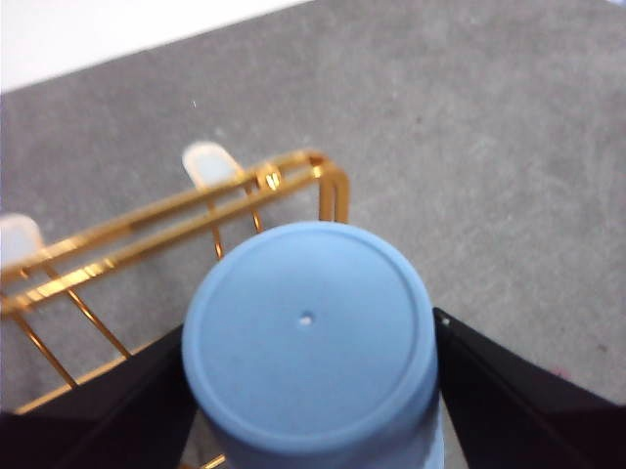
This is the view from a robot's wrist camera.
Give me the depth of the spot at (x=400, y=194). ~0.386 meters
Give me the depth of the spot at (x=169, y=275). ~0.335 meters
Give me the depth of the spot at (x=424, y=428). ~0.096 meters
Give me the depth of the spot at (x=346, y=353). ~0.092 meters
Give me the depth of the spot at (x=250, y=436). ~0.084 meters
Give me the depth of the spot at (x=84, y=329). ~0.308 meters
